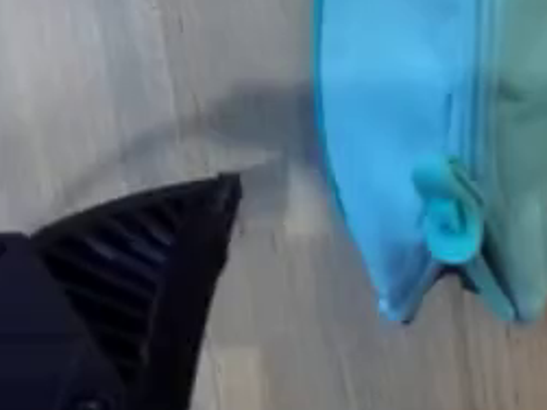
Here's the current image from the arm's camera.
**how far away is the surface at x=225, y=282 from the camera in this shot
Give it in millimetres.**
About 318mm.

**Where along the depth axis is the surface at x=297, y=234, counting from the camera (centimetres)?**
Close to 31.0cm.

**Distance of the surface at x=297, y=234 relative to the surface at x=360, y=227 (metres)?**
Approximately 0.065m.

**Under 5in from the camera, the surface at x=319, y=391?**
No.

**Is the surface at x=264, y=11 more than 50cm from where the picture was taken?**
No.

